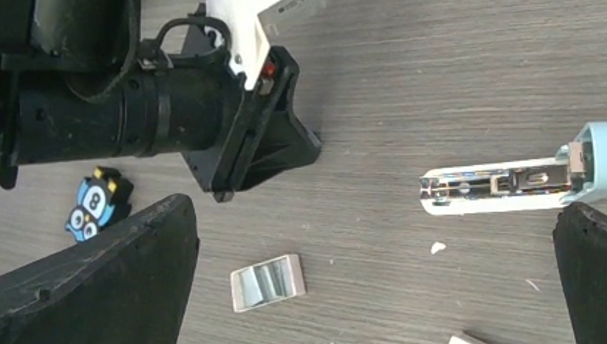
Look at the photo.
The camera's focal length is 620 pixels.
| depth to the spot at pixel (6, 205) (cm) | 69 |
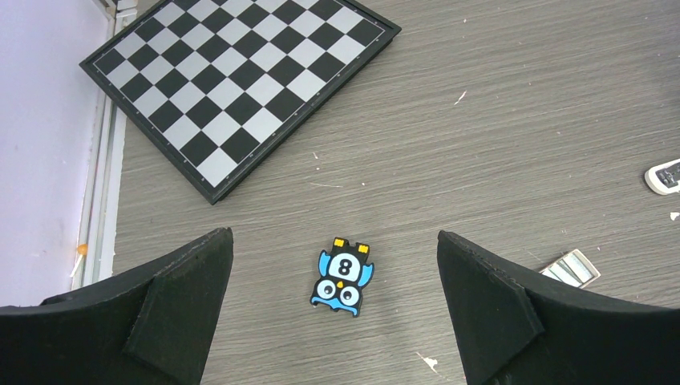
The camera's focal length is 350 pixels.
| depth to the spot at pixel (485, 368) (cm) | 10 |
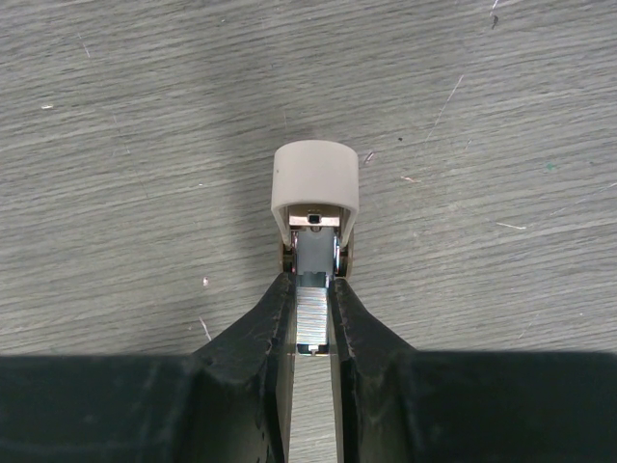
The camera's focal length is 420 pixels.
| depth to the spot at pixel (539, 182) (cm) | 16 |
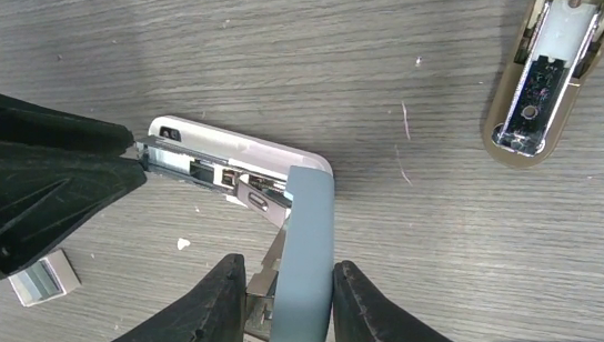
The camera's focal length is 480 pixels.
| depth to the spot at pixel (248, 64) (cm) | 24 |
